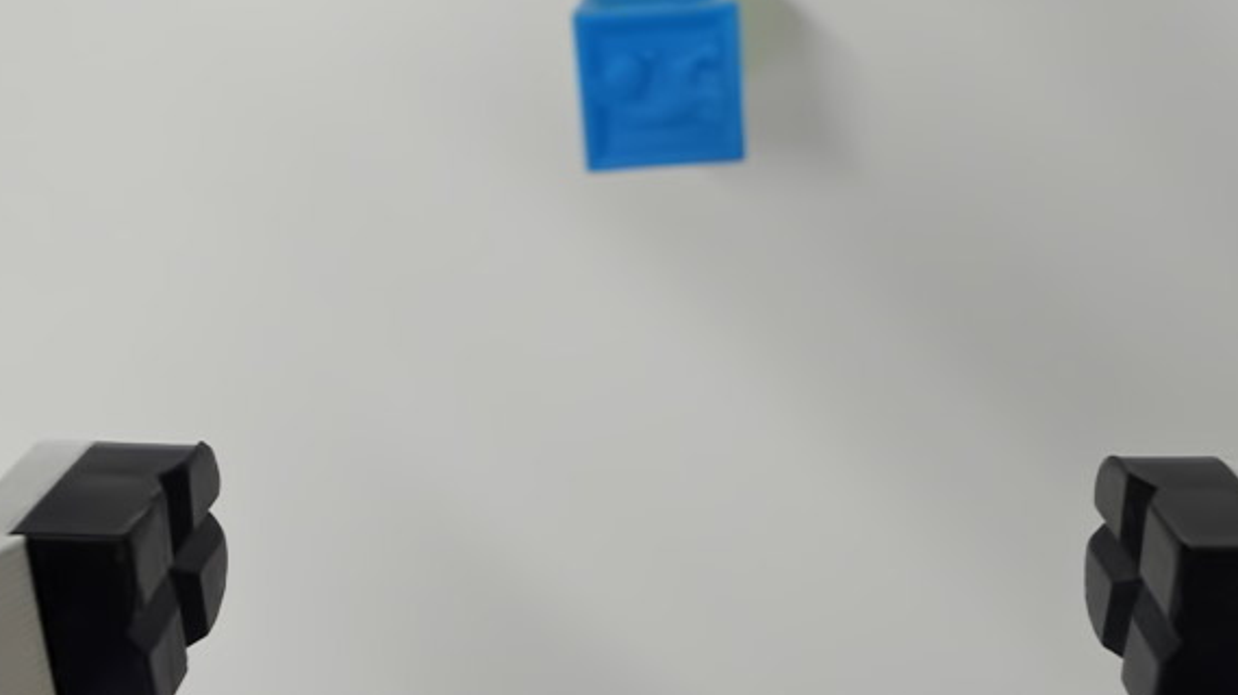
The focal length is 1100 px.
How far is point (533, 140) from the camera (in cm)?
47.0
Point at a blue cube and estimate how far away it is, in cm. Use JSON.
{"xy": [654, 46], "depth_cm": 35.8}
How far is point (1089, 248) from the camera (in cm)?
48.3
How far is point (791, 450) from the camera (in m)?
0.511
